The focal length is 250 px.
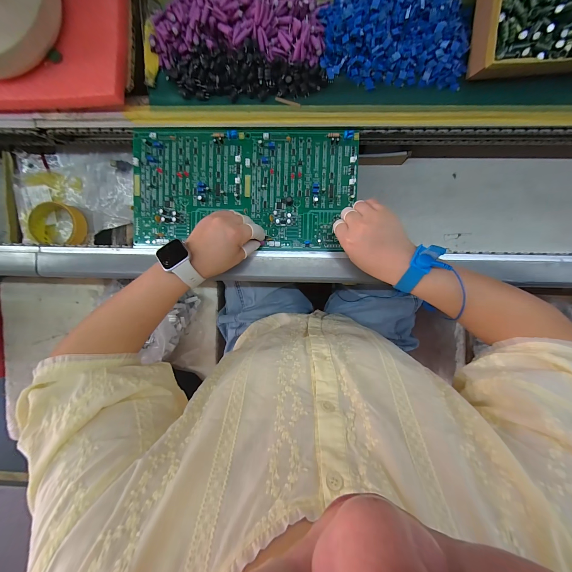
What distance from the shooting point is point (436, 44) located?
13.77 inches

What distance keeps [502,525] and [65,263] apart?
0.583m

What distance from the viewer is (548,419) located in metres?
0.208

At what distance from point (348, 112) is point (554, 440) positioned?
0.438 meters

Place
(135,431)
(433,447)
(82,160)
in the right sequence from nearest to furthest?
(433,447) < (135,431) < (82,160)

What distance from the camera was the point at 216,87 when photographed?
365mm

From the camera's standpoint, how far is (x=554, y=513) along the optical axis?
0.523 feet

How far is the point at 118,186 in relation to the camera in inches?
18.78

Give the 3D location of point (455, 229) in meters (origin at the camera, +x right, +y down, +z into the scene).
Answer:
(0.334, -0.111, 0.487)

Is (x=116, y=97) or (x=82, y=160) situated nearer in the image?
(x=116, y=97)

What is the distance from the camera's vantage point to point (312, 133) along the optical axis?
0.387m

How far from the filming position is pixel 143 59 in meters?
0.371

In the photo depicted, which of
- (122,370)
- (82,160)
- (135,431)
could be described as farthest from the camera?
(82,160)

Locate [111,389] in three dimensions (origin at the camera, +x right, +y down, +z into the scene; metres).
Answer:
(-0.180, 0.107, 0.255)

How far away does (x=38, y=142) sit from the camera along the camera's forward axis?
43.6 cm

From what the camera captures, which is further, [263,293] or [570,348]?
[263,293]

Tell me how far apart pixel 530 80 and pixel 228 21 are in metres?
0.444

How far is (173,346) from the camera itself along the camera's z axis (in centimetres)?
59.3

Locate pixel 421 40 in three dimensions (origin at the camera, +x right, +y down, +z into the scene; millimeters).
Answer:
(193, -348, 352)

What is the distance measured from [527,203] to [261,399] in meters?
0.595

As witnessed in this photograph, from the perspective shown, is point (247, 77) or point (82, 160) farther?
point (82, 160)

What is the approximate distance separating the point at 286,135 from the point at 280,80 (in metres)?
0.070

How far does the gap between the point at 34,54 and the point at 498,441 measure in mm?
704
